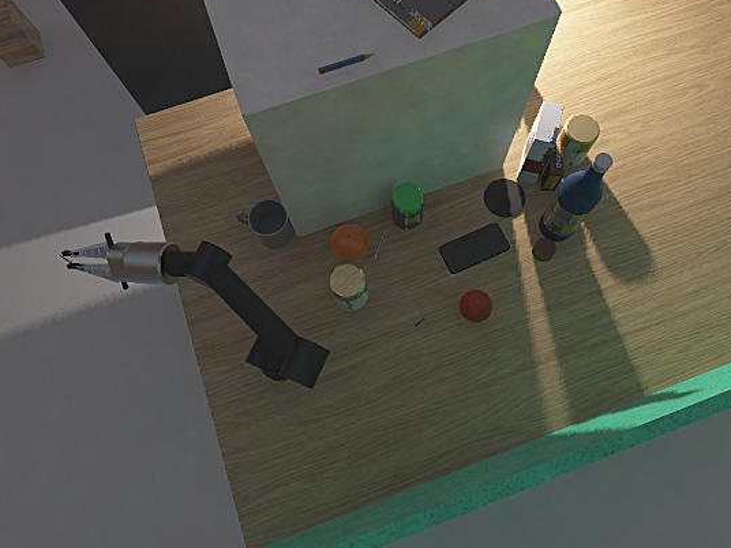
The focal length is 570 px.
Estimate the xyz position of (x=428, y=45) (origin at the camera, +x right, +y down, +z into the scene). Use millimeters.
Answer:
(93, -335, 822)

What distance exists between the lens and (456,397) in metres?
1.146

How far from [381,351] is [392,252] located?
21.7cm

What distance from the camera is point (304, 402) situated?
1.158 metres

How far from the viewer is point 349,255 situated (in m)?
1.186

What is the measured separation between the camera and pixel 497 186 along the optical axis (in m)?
1.272

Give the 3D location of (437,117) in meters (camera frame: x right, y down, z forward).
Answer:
(0.126, -0.274, 0.986)

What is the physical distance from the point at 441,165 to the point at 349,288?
0.322m

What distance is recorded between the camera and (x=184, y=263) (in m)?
0.963

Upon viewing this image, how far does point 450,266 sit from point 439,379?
0.242m

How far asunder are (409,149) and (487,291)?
35.7cm

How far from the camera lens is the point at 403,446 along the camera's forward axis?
3.687 feet

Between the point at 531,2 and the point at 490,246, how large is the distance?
523 mm

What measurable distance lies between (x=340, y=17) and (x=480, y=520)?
4.752 feet

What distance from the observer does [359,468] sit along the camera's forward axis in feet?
3.662

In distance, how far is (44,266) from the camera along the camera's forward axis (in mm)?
1990

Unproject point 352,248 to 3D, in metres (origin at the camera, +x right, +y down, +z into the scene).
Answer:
(-0.026, -0.053, 1.178)

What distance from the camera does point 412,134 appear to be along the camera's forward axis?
1.010 meters
